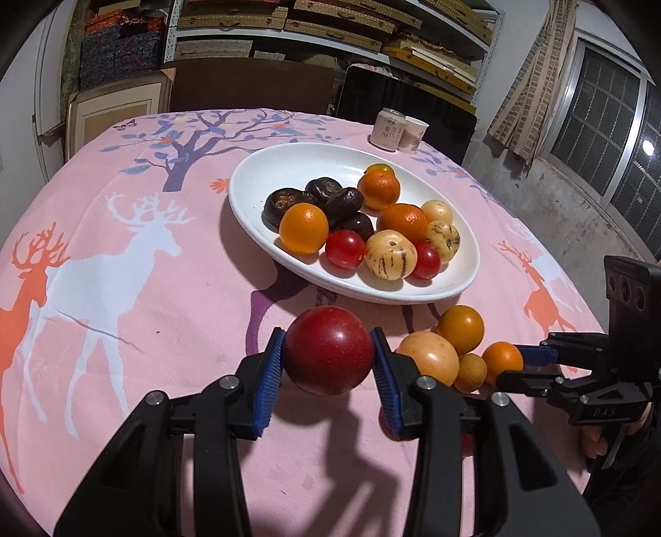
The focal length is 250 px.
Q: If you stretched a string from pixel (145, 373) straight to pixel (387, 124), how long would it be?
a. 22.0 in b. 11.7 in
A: a.
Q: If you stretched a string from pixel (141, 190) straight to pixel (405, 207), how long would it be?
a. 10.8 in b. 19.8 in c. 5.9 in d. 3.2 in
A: a.
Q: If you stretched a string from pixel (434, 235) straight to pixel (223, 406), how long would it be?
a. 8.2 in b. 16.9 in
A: a.
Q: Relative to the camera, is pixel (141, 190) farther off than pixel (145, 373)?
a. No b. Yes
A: b.
